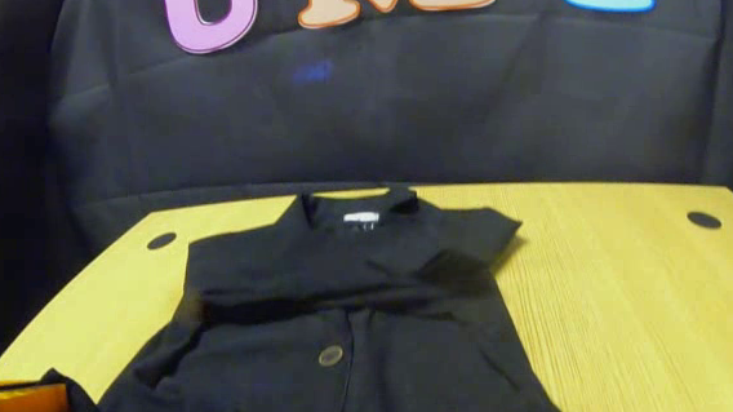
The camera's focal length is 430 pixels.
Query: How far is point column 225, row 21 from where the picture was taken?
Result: 77.0 cm.
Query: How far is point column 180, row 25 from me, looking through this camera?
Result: 79.2 cm.
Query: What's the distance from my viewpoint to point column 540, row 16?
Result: 61.8 cm.
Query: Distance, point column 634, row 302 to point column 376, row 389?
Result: 24.5 cm.
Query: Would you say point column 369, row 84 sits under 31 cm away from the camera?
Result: No.
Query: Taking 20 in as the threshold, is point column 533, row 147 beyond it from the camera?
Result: Yes.
